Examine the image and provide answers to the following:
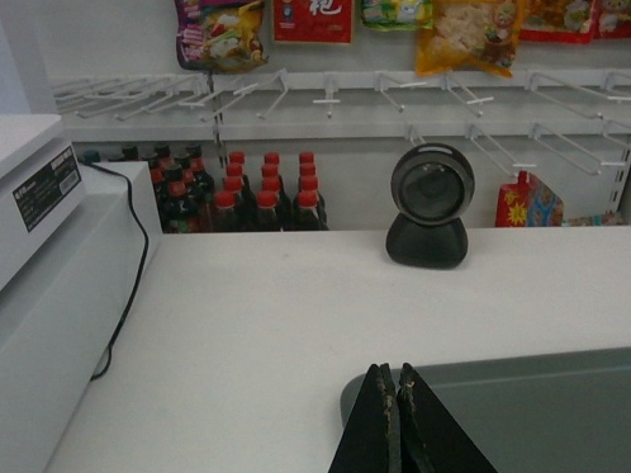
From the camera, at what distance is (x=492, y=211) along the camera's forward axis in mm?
1127

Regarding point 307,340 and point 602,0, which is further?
point 602,0

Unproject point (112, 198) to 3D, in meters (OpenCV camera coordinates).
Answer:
(-0.196, -0.037, 0.511)

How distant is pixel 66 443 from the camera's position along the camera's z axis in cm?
38.5

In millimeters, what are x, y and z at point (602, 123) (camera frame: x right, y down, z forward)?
(596, -235, 1050)

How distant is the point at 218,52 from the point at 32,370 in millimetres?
732

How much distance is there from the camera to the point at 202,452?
375mm

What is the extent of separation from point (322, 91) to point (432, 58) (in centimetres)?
21.8

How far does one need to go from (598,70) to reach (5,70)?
99.2 cm

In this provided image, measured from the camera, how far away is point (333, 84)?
100.8 centimetres

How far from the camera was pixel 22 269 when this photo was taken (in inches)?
15.44

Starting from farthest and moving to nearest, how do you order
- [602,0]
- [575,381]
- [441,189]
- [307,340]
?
[602,0] → [441,189] → [307,340] → [575,381]

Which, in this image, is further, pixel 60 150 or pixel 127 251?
pixel 127 251

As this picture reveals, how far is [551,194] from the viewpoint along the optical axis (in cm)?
97.1

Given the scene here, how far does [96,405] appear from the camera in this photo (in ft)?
1.368

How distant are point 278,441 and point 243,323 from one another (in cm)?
15.1

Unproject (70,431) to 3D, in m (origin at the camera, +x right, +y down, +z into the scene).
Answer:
(-0.187, 0.150, 0.393)

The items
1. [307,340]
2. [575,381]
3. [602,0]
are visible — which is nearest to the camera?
[575,381]

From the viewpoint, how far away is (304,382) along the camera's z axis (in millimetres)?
434

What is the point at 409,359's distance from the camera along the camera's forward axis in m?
0.455

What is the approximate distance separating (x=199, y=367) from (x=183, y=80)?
697 mm

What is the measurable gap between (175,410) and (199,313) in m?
0.129

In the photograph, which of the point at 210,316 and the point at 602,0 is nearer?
the point at 210,316
